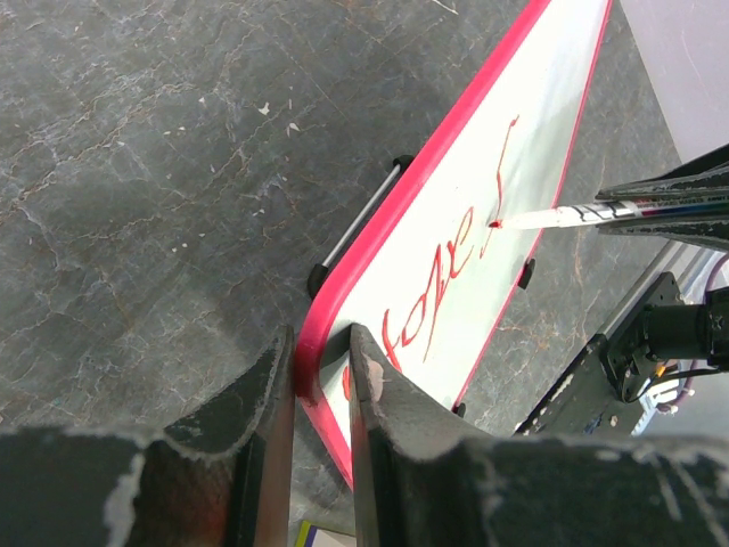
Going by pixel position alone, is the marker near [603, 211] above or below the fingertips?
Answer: Above
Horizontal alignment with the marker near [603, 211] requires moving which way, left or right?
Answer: Right
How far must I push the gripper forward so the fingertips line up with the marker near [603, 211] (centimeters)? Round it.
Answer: Around 9 cm
